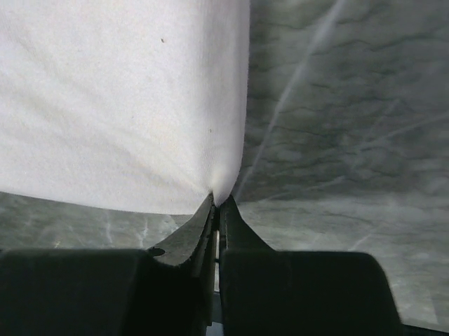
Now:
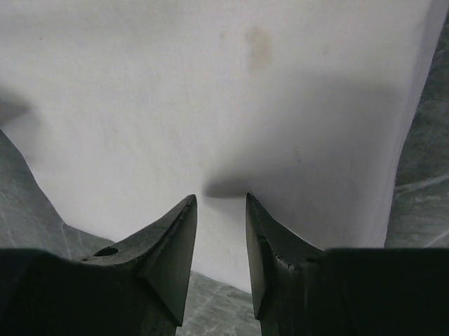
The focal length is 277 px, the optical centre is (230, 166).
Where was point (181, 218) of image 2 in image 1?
on the gripper
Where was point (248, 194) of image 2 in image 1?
moved
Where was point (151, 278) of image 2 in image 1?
on the gripper
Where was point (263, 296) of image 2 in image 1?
on the gripper
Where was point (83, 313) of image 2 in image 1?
on the gripper
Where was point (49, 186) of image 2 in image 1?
out of view
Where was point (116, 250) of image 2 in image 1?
on the gripper
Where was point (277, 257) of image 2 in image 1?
on the gripper
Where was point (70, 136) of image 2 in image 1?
out of view
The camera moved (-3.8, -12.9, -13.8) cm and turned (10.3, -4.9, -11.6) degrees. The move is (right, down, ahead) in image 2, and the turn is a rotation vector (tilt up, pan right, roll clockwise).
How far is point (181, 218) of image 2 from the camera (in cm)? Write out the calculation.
Match in image 1: it moves with the camera, so can't triangulate
Depth by eye ≈ 10.8 cm
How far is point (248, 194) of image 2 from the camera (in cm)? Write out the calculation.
Match in image 1: it moved, so can't triangulate
Depth by eye ≈ 14.2 cm
